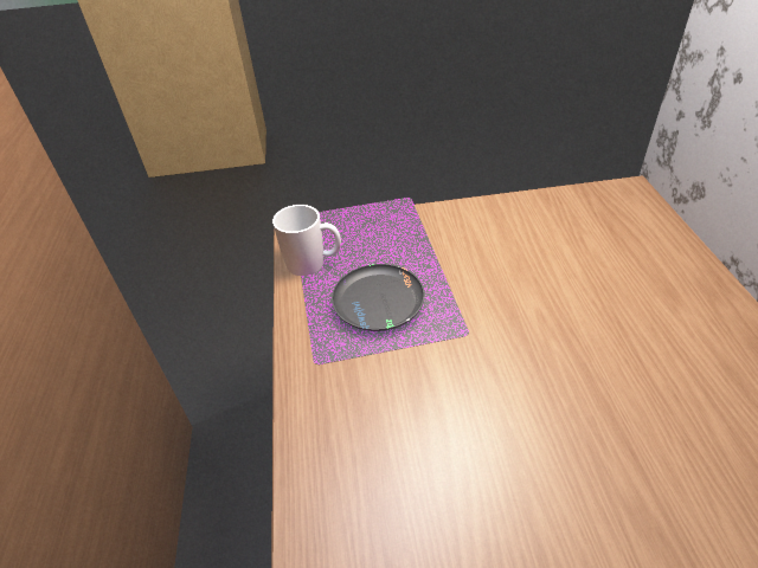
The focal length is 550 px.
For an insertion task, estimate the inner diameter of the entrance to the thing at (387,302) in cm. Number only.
14.3

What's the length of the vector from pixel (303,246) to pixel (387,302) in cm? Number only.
16.3

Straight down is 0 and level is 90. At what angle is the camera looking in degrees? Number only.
47

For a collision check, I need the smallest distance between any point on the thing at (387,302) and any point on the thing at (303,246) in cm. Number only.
4.4

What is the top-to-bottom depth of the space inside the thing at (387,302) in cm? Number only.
1.2

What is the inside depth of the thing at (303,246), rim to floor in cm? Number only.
9.5

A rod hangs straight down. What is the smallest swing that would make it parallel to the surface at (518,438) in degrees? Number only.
90

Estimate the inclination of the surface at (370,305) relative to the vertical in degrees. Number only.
90

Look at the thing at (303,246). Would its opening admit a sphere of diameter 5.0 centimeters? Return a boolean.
True

